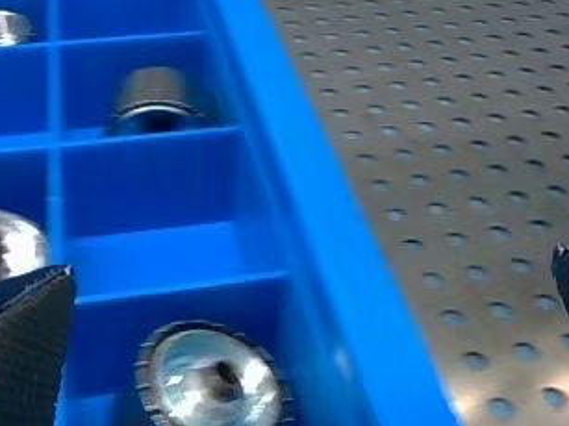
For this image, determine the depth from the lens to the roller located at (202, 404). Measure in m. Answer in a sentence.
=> In camera coordinates, the roller located at (202, 404) has a depth of 0.158 meters.
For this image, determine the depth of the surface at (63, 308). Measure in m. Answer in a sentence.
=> In camera coordinates, the surface at (63, 308) has a depth of 0.099 meters.
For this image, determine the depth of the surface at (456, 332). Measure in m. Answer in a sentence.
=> In camera coordinates, the surface at (456, 332) has a depth of 0.217 meters.
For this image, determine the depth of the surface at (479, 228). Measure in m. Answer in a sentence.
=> In camera coordinates, the surface at (479, 228) has a depth of 0.254 meters.
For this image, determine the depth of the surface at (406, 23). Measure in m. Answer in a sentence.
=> In camera coordinates, the surface at (406, 23) has a depth of 0.368 meters.
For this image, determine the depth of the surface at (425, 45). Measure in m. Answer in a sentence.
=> In camera coordinates, the surface at (425, 45) has a depth of 0.352 meters.
